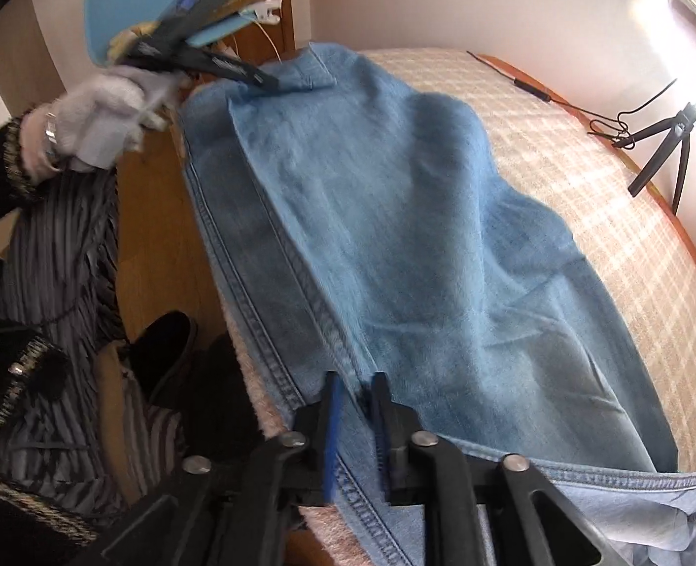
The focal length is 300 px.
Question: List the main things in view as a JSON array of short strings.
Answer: ["blue denim garment", "checked beige cloth", "black gripper jaws", "second handheld gripper", "gloved hand", "small black tripod", "black cable", "shoe", "wooden floor"]

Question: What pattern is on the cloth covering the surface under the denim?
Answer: It has a checked pattern of pale lines on beige.

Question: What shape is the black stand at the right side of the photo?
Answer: It is a small tripod with splayed legs.

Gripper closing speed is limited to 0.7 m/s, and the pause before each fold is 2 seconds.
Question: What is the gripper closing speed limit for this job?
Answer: 0.7 m/s

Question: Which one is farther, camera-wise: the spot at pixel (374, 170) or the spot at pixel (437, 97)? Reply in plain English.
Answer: The spot at pixel (437, 97) is the farther one.

